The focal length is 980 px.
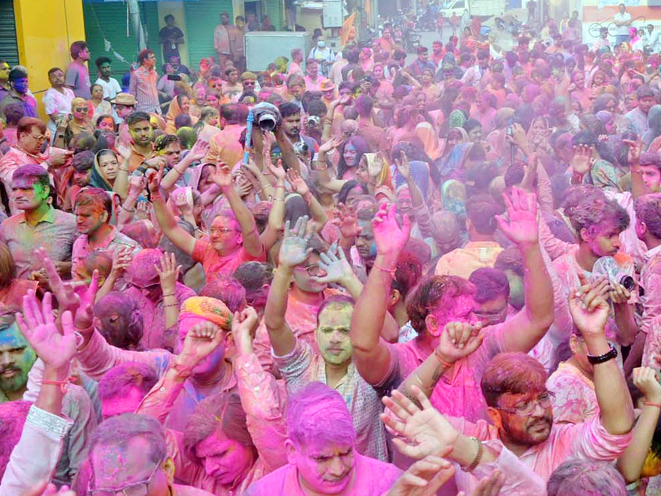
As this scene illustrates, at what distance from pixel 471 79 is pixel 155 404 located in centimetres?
1315

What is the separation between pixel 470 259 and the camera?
17.5 feet

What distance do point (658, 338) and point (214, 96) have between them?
32.5 ft

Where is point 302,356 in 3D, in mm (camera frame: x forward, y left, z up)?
(4128, 116, -455)

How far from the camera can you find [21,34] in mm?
15325

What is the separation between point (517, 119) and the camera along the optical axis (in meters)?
10.9

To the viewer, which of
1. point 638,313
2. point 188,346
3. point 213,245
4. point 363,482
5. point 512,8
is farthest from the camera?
point 512,8

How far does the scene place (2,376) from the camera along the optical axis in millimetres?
4011

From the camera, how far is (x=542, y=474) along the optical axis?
10.7 ft

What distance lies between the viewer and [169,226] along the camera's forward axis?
609 cm

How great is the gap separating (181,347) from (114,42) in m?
19.8

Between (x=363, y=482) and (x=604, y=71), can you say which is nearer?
(x=363, y=482)

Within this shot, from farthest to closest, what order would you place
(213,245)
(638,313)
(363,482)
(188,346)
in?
1. (213,245)
2. (638,313)
3. (188,346)
4. (363,482)

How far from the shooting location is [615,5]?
31152 millimetres

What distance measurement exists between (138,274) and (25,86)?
7375 millimetres

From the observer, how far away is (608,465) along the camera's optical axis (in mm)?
2980

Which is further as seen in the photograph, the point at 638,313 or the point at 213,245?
the point at 213,245

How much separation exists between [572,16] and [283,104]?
2735 centimetres

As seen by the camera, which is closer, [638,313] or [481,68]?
[638,313]

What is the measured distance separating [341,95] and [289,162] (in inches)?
213

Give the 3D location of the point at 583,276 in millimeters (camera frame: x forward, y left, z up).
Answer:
(4678, -1211, -135)

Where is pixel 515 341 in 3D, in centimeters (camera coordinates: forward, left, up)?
(390, -74, -37)

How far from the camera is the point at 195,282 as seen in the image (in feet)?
20.2
